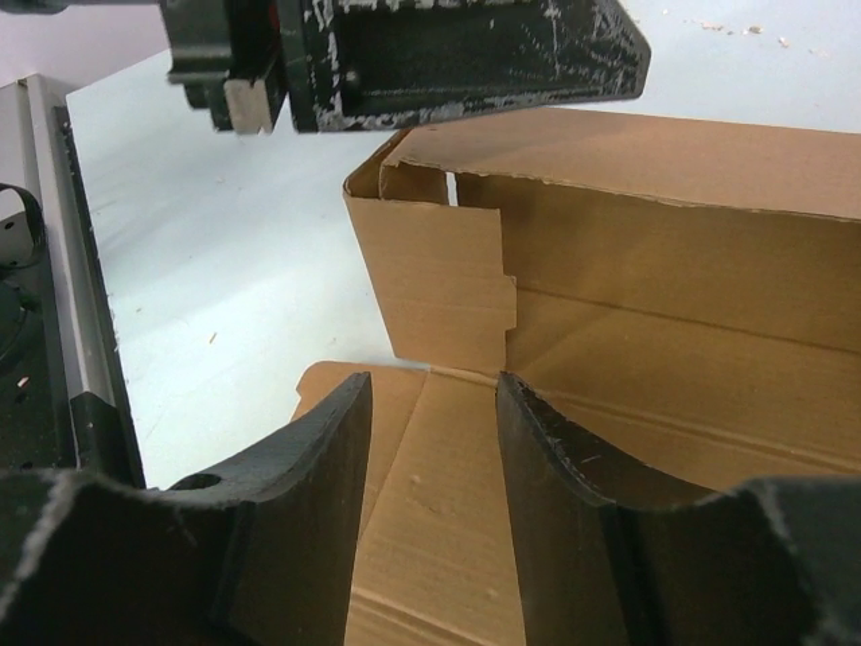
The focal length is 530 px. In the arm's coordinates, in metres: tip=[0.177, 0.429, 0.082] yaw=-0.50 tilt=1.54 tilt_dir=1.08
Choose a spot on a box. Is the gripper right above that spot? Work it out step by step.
Box: pixel (659, 269)
Where the gripper would land: (467, 466)
Offset right in the picture: about 0.084 m
Offset up in the picture: about 0.062 m
Picture right, in the arm's axes = (cos(yaw), sin(yaw)) = (cos(-0.50), sin(-0.50)) = (0.878, -0.479)
Picture up, in the arm's axes = (-sin(yaw), cos(yaw)) = (0.479, 0.878)
Move = offset right * picture right + offset up * picture up = 0.084 * (0.878, -0.479) + 0.062 * (0.479, 0.878) = (0.103, 0.014) m
Target = tip + move = (0.177, 0.429) + (0.103, 0.014) = (0.280, 0.443) m
Distance to move = sqrt(0.103^2 + 0.014^2) = 0.104 m
Lined up (within 0.02 m)? 0.104 >= 0.02, so no
